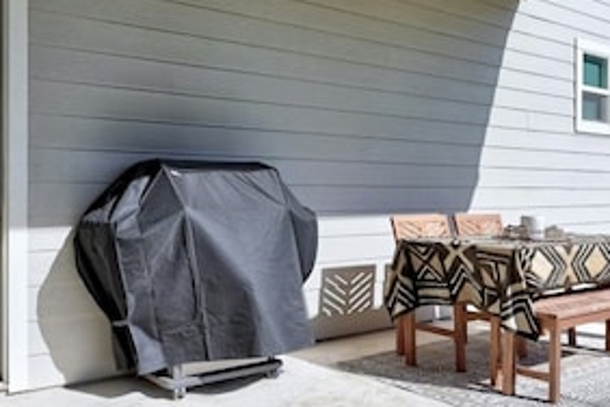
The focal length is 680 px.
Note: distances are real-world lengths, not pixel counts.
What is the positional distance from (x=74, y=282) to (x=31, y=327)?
11.2 inches

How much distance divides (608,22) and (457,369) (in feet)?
14.6

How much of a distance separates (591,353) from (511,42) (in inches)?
105

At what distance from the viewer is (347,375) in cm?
360

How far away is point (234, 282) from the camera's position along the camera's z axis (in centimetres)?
317

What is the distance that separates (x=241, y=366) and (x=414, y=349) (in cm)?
101

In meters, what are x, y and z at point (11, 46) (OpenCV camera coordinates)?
(-1.34, -0.72, 3.06)

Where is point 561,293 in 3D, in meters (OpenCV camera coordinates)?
(1.45, 0.51, 3.86)

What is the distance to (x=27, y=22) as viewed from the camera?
3.10 metres

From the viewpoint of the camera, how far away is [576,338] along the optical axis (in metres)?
4.47

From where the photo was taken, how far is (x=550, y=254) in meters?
3.39

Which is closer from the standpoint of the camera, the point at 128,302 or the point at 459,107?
the point at 128,302

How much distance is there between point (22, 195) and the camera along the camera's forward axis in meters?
3.11

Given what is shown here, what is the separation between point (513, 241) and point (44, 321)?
2469mm

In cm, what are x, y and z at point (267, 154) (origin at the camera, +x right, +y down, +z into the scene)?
(-23, -29, 403)

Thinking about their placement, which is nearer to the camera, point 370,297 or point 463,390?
point 463,390

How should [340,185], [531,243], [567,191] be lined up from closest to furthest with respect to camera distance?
[531,243] → [340,185] → [567,191]

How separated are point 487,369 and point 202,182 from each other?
1892 mm

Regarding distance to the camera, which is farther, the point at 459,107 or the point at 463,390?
the point at 459,107

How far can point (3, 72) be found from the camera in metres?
3.08

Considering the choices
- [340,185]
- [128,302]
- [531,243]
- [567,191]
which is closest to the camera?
[128,302]

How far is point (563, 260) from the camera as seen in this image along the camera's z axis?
346 centimetres

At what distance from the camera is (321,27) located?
169 inches
